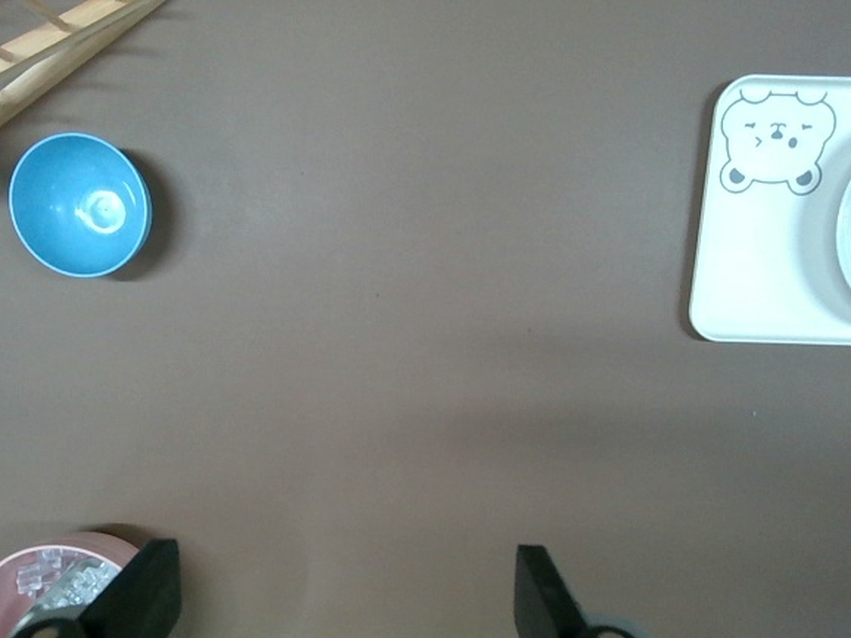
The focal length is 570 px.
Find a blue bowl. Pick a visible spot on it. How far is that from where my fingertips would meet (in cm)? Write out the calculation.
Where the fingertips would meet: pixel (348, 576), depth ≈ 16.4 cm
Blue bowl: pixel (80, 199), depth ≈ 58.1 cm
Ahead = object depth − fingertip depth = 58.1 − 16.4 = 41.7 cm
Right of the fingertips ≈ -30.1 cm
Down from the fingertips ≈ -22.7 cm
Total distance = √(ahead² + right² + down²) = √(41.7² + (-30.1)² + (-22.7)²) = 56.2 cm
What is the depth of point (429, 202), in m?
0.593
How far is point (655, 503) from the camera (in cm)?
64.7
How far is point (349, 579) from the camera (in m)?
0.668
